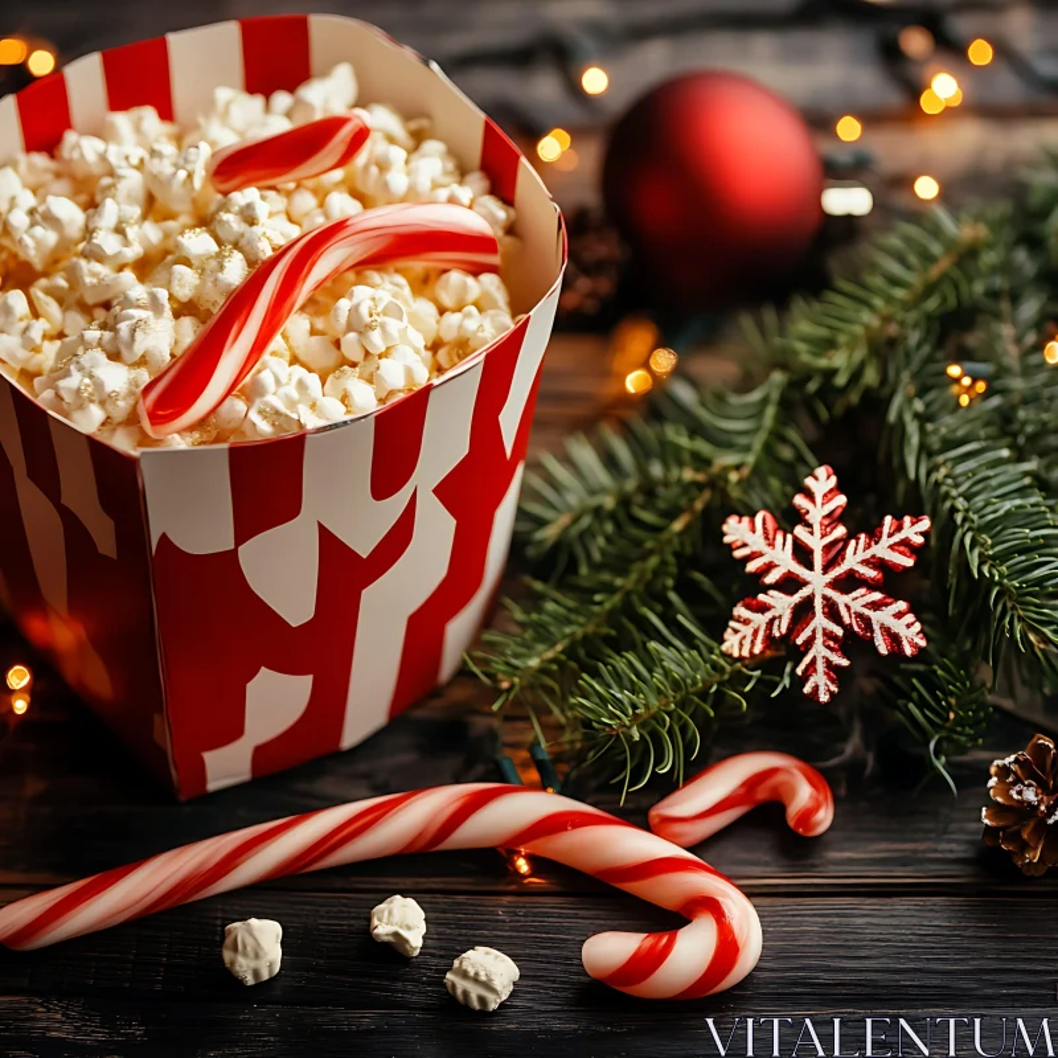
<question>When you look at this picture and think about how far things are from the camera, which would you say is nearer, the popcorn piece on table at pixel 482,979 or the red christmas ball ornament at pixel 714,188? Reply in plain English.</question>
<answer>In the depth comparison of the popcorn piece on table at pixel 482,979 and the red christmas ball ornament at pixel 714,188, the closer one is the popcorn piece on table.</answer>
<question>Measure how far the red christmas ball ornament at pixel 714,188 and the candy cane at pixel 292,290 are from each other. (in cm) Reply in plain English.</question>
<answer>A straight line from the red christmas ball ornament at pixel 714,188 to the candy cane at pixel 292,290 would be 15.6 cm long.</answer>
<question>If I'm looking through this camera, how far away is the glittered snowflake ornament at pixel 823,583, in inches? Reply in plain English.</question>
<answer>The glittered snowflake ornament at pixel 823,583 sits 18.3 in from the camera.</answer>
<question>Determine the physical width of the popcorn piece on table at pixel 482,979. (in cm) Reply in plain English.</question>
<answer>To fit around the popcorn piece on table at pixel 482,979, the fingers should spread 1.4 cm.</answer>
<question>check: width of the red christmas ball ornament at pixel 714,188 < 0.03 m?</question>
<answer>no</answer>
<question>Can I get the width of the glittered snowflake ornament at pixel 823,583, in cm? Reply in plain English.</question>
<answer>The physical width of the glittered snowflake ornament at pixel 823,583 comes out to 4.4 cm.</answer>
